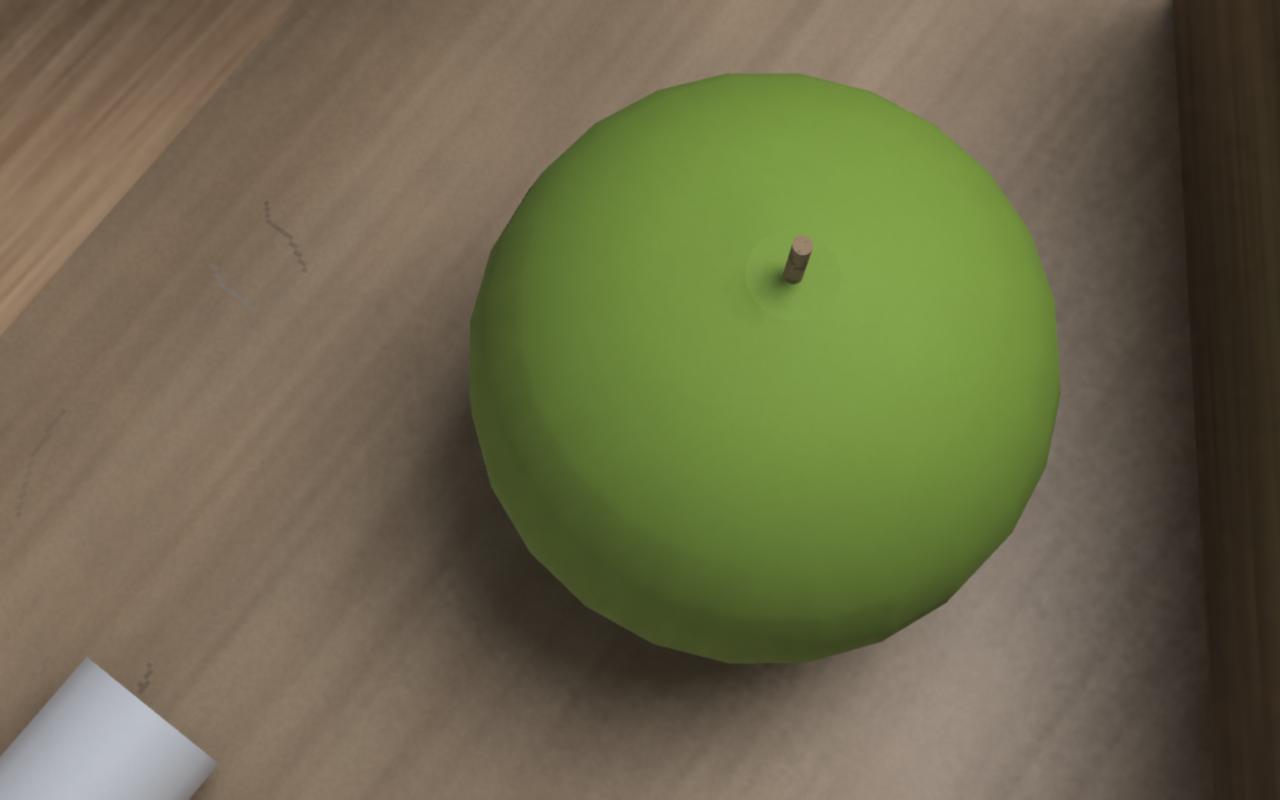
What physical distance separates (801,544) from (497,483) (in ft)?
0.152

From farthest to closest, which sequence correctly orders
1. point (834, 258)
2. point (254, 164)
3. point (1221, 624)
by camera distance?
point (254, 164) > point (1221, 624) > point (834, 258)

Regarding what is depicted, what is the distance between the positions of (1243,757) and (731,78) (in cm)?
12.5

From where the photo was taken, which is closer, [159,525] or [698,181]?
[698,181]

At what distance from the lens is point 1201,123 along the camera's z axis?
1.099 feet

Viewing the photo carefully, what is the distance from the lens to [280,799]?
0.309 meters

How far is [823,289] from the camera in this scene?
25.5cm

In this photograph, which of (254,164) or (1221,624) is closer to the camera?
(1221,624)

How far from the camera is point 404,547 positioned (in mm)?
321

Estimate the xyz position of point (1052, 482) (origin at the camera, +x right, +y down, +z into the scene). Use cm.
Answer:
(6.6, 1.3, 32.8)

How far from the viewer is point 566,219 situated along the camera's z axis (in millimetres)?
267

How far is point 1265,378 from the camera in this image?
0.982 feet

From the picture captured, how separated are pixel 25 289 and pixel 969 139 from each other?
0.157 metres

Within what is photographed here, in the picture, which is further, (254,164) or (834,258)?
(254,164)

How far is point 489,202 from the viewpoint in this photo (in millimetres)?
338

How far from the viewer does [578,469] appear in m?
0.261

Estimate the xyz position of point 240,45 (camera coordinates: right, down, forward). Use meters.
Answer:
(-0.067, -0.059, 0.345)

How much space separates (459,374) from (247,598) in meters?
0.049

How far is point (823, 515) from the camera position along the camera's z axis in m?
0.256

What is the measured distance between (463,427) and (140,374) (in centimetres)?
5.2

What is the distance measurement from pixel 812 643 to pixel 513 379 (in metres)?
0.053

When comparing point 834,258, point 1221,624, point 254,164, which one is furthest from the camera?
point 254,164

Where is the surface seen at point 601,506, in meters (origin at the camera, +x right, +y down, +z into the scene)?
(-0.005, 0.014, 0.262)
